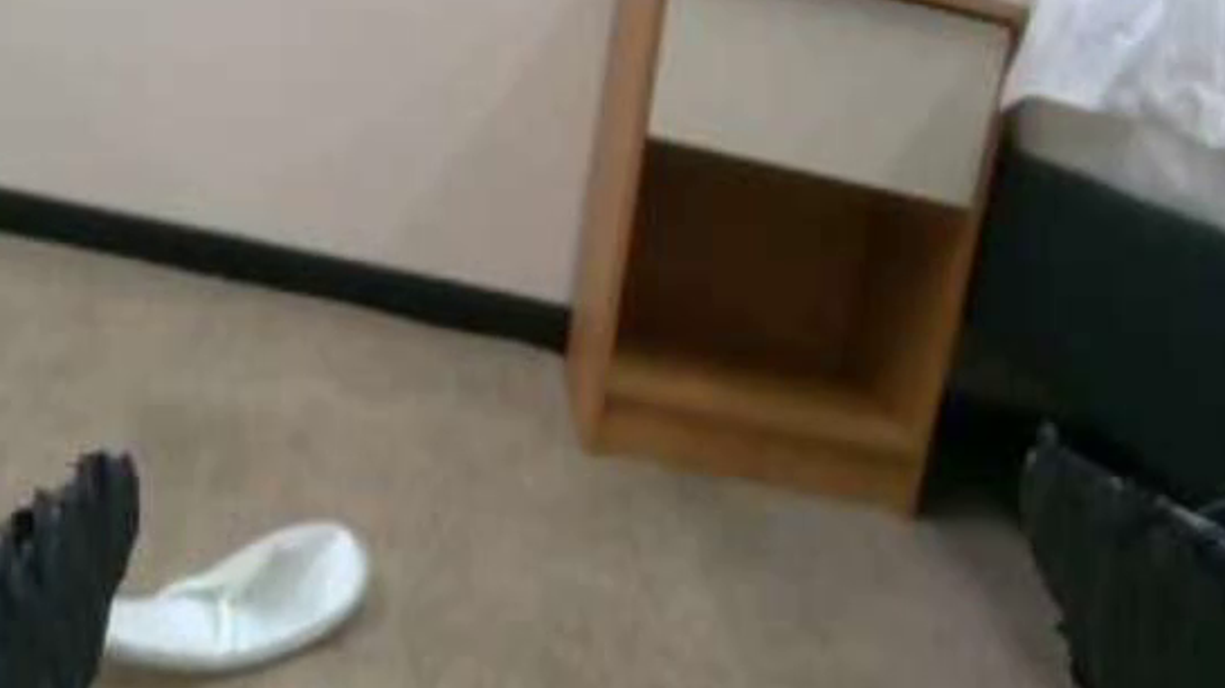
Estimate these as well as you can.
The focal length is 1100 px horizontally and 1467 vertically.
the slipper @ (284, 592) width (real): 8.2 centimeters
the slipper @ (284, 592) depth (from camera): 82.8 centimeters
